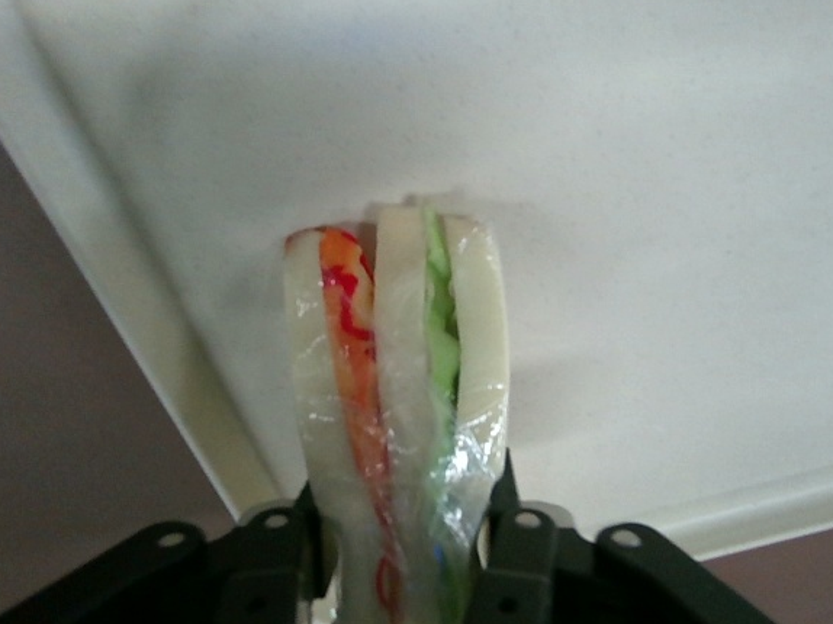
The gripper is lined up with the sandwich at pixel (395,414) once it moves 0.2 cm to the left and 3.2 cm up.
